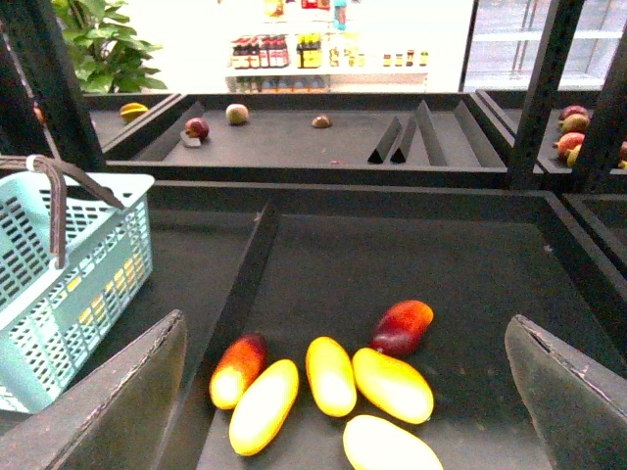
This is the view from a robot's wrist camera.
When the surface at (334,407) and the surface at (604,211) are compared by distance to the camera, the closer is the surface at (334,407).
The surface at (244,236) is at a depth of 87 cm.
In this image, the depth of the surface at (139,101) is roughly 180 cm.
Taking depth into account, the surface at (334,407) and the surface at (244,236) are 48 cm apart.
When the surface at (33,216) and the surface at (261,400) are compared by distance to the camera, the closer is the surface at (261,400).
